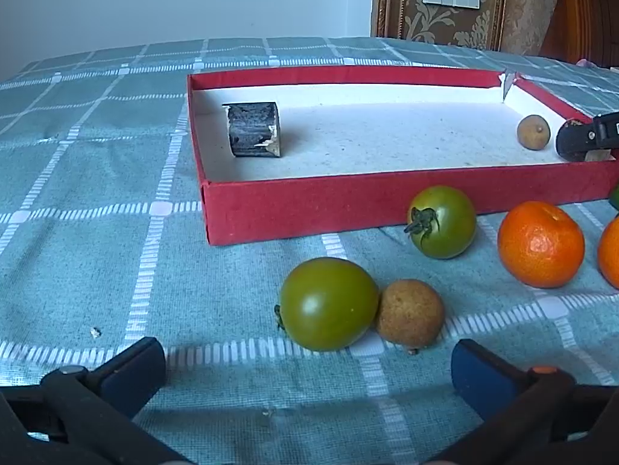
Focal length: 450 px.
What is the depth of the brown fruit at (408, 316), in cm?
16.5
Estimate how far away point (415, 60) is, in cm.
58.5
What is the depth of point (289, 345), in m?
0.167
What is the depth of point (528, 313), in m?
0.182
